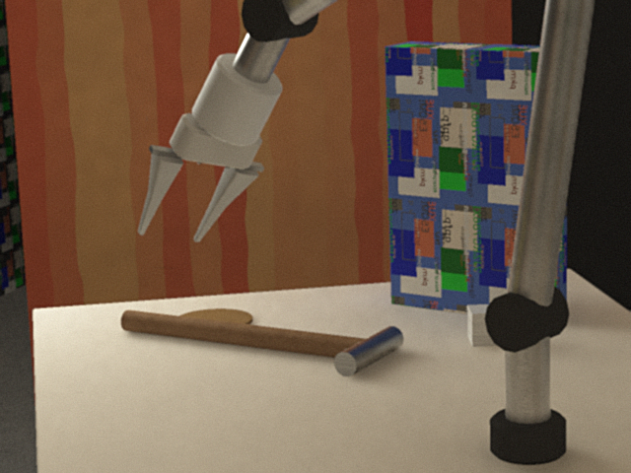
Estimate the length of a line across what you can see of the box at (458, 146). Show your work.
Actual size ≈ 31.7 cm
Endpoints: (453, 311), (462, 43)
Apparent size = √((462 - 453)² + (311 - 43)²) = 268 px
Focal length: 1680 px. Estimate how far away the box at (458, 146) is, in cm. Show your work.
Distance = focal length × actual size / apparent size = 1680 × 31.7 / 268 = 198.7 cm
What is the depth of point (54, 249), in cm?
237.3
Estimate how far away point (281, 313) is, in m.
2.018
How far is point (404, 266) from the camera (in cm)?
202.2
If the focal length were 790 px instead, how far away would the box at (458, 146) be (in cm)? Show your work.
Distance = focal length × actual size / apparent size = 790 × 31.7 / 268 = 93.4 cm
